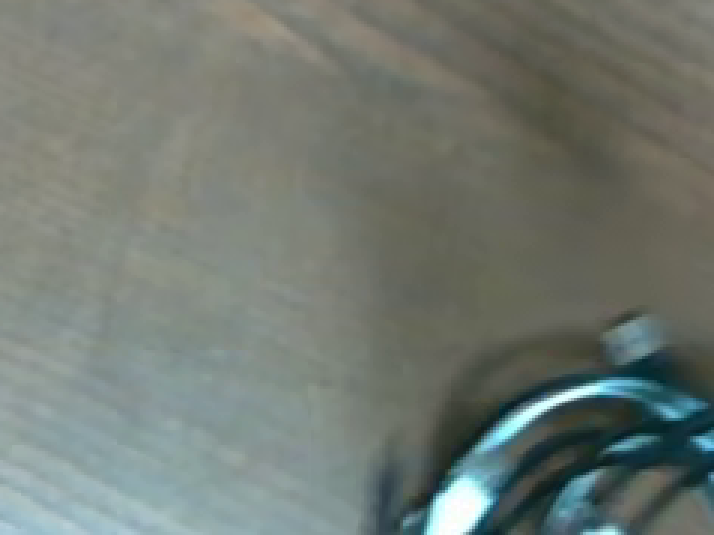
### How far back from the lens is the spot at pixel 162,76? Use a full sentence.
The z-distance from the camera to the spot at pixel 162,76 is 336 mm.

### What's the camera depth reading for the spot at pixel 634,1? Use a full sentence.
The camera sees the spot at pixel 634,1 at a depth of 360 mm.

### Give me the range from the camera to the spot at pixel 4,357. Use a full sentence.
The spot at pixel 4,357 is at a depth of 309 mm.

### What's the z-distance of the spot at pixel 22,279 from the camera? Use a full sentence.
The camera sees the spot at pixel 22,279 at a depth of 315 mm.

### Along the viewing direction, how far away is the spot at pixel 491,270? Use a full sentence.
The range from the camera to the spot at pixel 491,270 is 331 mm.

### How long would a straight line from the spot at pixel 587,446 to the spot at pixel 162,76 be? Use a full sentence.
The distance of the spot at pixel 587,446 from the spot at pixel 162,76 is about 190 mm.

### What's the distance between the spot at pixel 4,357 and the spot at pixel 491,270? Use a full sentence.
The segment joining the spot at pixel 4,357 and the spot at pixel 491,270 has a length of 163 mm.

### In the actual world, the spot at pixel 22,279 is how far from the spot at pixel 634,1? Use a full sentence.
Measured point to point, the spot at pixel 22,279 and the spot at pixel 634,1 are 237 mm apart.

